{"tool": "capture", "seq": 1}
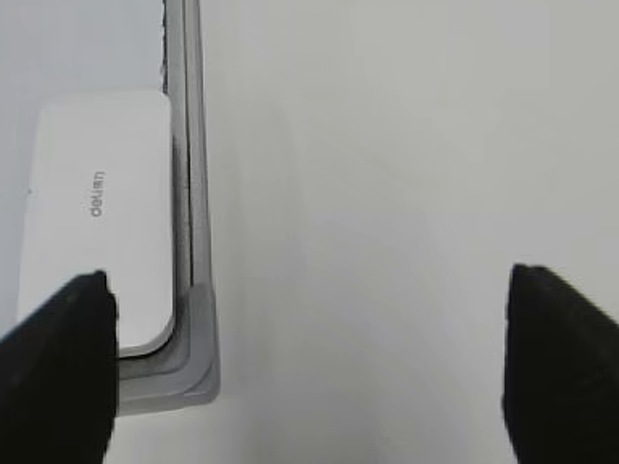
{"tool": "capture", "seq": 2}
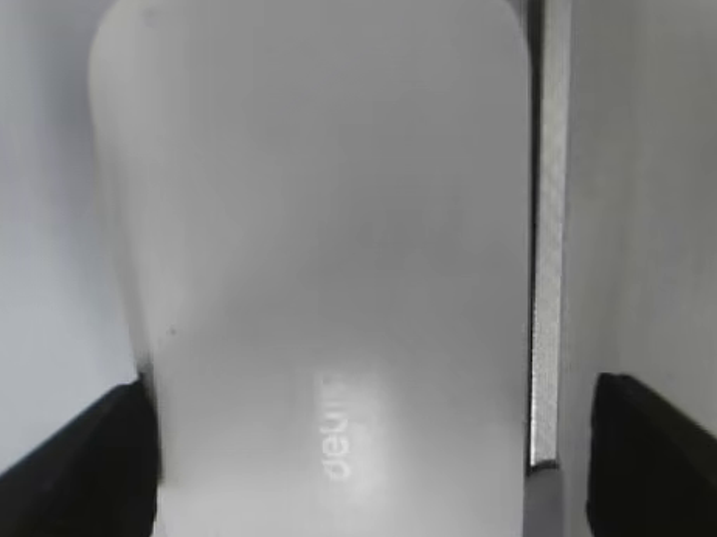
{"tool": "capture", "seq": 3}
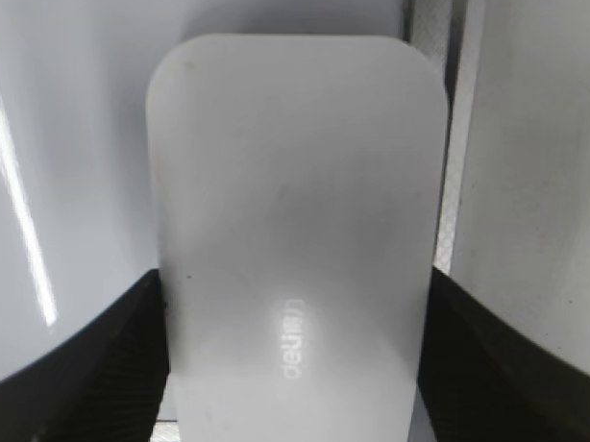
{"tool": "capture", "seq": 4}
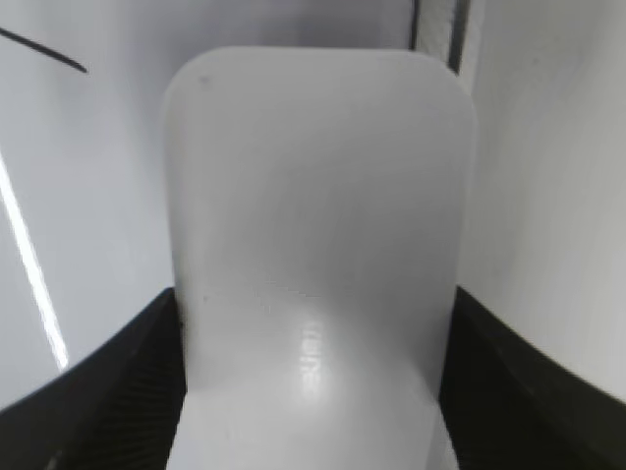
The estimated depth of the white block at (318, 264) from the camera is 103 mm.
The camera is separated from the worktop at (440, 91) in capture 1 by 426 mm.
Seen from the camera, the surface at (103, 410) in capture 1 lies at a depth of 114 mm.
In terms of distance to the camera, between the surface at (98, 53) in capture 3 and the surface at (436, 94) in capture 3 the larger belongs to the surface at (98, 53) in capture 3.
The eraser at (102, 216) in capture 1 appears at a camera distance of 332 mm.
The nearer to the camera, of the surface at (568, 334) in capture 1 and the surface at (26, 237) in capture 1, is the surface at (568, 334) in capture 1.
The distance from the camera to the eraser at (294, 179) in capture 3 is 98 mm.
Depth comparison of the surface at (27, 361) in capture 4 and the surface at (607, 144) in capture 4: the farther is the surface at (27, 361) in capture 4.
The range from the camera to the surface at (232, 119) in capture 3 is 94 mm.
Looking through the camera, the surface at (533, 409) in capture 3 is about 65 mm away.
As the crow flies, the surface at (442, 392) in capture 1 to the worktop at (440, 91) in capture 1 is 168 mm.
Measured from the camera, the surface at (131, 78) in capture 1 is 414 mm away.
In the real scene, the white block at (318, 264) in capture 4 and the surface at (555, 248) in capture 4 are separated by 107 mm, point to point.
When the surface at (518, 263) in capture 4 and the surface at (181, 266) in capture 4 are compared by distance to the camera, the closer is the surface at (181, 266) in capture 4.
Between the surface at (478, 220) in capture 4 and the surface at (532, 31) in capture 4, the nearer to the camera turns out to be the surface at (532, 31) in capture 4.
